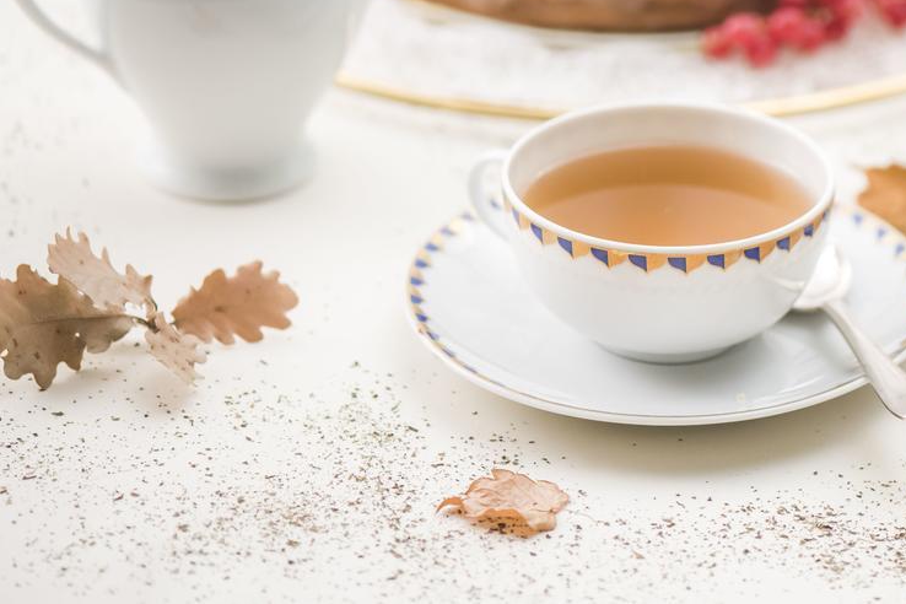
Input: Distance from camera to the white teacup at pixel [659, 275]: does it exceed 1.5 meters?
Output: No.
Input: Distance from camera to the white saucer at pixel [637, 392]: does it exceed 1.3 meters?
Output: No.
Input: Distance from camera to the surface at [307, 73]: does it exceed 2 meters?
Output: No.
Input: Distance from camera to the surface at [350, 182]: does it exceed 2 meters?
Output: No.
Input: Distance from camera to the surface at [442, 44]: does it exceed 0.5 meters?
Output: Yes.
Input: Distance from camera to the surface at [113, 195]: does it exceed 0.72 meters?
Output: Yes.
